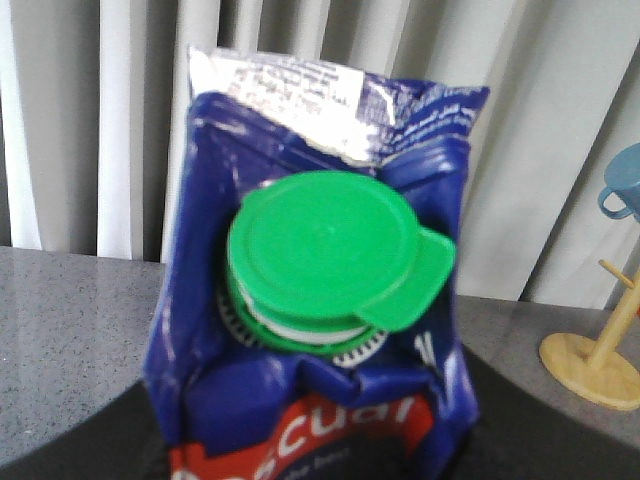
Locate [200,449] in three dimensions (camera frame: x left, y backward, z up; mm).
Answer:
(18, -74, -34)

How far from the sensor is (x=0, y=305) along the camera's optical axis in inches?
21.34

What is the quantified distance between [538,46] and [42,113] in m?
0.604

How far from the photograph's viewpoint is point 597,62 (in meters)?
0.618

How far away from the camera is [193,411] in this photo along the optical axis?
0.235ft

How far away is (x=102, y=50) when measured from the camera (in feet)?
1.795

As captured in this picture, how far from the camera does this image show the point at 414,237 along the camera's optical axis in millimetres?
73

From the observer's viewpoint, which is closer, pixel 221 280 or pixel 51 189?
pixel 221 280

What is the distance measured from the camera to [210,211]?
0.076 metres

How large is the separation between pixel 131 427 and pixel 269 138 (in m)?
0.049

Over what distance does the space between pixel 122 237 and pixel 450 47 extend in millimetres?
479

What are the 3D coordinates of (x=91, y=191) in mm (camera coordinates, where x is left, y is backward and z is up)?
(303, -652, 35)

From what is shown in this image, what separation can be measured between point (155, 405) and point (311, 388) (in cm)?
2.3

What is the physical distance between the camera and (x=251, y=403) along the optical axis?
7.2 cm

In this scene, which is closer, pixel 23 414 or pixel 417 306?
pixel 417 306

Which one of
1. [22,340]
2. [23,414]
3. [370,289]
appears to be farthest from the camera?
[22,340]

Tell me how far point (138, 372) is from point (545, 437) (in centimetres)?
49.5

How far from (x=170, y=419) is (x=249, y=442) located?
0.013m

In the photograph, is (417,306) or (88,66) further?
(88,66)

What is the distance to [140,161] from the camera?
0.610 metres

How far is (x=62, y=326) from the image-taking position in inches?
21.01

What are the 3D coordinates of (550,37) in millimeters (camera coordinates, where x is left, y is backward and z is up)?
(-285, -614, 224)

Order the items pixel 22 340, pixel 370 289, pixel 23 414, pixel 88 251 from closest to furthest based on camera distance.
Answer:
pixel 370 289
pixel 23 414
pixel 22 340
pixel 88 251
